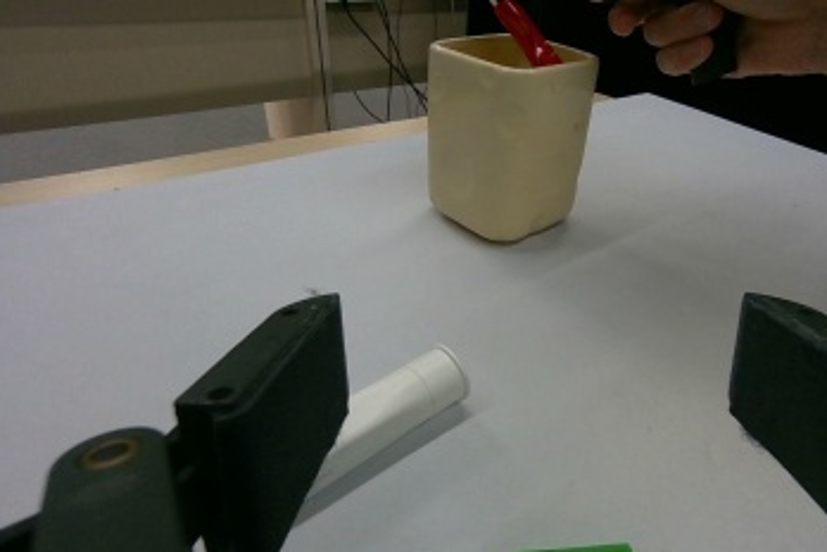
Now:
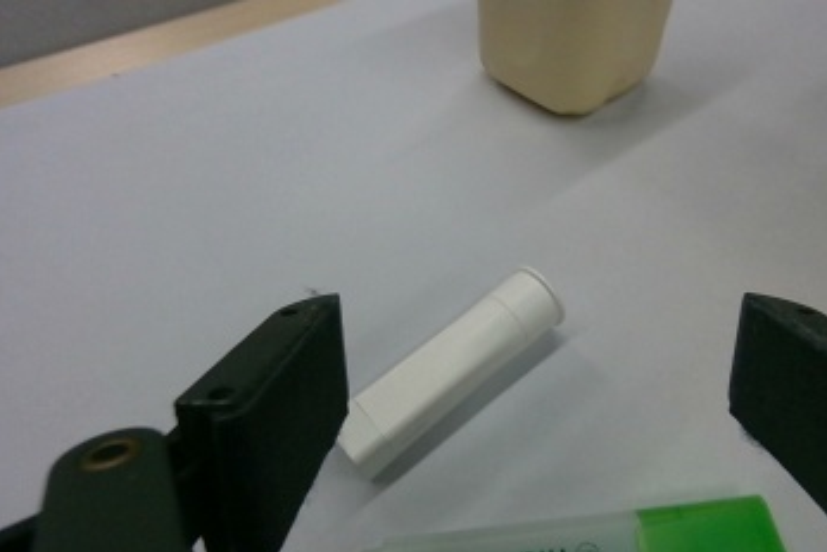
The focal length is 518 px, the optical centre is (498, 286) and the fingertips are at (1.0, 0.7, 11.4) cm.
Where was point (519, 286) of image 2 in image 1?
[432, 360]
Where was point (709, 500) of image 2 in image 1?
[581, 546]
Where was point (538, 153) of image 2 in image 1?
[469, 268]
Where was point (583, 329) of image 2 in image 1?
[486, 407]
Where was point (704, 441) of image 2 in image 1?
[586, 500]
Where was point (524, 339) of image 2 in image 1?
[431, 405]
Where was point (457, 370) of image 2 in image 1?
[366, 423]
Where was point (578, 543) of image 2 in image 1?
out of view
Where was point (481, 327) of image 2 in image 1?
[392, 390]
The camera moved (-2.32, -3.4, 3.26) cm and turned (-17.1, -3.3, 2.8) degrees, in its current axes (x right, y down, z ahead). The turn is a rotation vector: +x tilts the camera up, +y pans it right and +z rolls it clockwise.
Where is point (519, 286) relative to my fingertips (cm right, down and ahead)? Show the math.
Match in image 1: (432, 360)
Lens distortion: small
Without the rotation = (432, 360) rotated by (17.1, 3.3, -2.8) degrees = (462, 207)
Parallax in y = 207 - 286 = -79 px
Pixels from centre = 207 - 286 = -79 px
Depth = (focal length · move down - pixels from centre · move ahead) / parallax = (518 · (-3.4) - (-79) · 3.26) / (-79) = (-1761.2 - (-257.54)) / (-79) = -1503.66 / (-79) = 19.0 cm
Right of the camera = (x - centre x) · depth / focal length = (519 - 498) · 19.0 / 518 = 0.8 cm
Down from the camera = (y - centre y) · depth / focal length = (286 - 286) · 19.0 / 518 = 0.0 cm
Offset = (right, down, depth) - fingertips = (0.8, 0.0, 19.0) - (1.0, 0.7, 11.4) = (-0.2, -0.7, 7.6) cm
Would closing now pinch that exact spot? no
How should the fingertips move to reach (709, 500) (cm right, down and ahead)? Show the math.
Match in image 1: (581, 546)
Lens distortion: small
Without the rotation = (581, 546) rotated by (17.1, 3.3, -2.8) degrees = (611, 370)
Parallax in y = 370 - 500 = -130 px
Pixels from centre = 370 - 286 = 84 px
Depth = (focal length · move down - pixels from centre · move ahead) / parallax = (518 · (-3.4) - 84 · 3.26) / (-130) = (-1761.2 - 273.84) / (-130) = -2035.04 / (-130) = 15.7 cm
Right of the camera = (x - centre x) · depth / focal length = (709 - 498) · 15.7 / 518 = 6.4 cm
Down from the camera = (y - centre y) · depth / focal length = (500 - 286) · 15.7 / 518 = 6.5 cm
Offset = (right, down, depth) - fingertips = (6.4, 6.5, 15.7) - (1.0, 0.7, 11.4) = (5.4, 5.8, 4.3) cm
Would closing now pinch that exact spot? no
